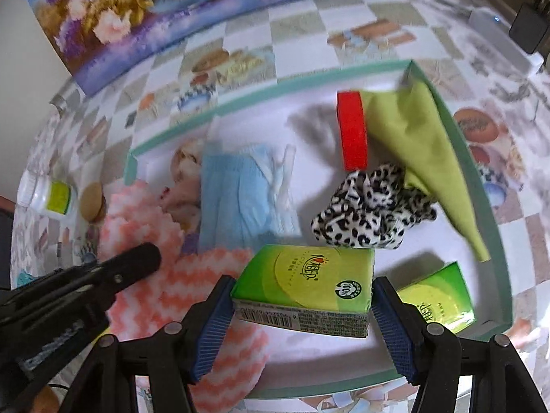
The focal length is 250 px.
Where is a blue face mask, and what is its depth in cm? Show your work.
Location: (246, 208)
Edges: (201, 199), (289, 197)
Size in pixels = √((289 − 201)² + (199 − 197)²) = 88 px
Real size ≈ 6.1 cm
Distance = focal length × real size / size in pixels = 250 × 6.1 / 88 = 17.3 cm
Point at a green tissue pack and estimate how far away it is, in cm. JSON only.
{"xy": [304, 288], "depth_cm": 10.1}
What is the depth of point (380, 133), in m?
0.157
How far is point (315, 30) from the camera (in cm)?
23.3
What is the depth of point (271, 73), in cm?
22.7
